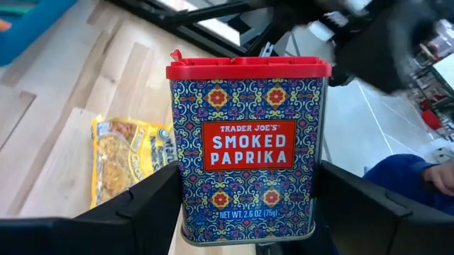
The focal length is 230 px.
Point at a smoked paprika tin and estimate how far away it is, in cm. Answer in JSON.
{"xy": [248, 105], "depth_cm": 8.5}
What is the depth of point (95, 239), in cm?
4.5
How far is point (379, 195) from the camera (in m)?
0.07
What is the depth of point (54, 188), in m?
0.27
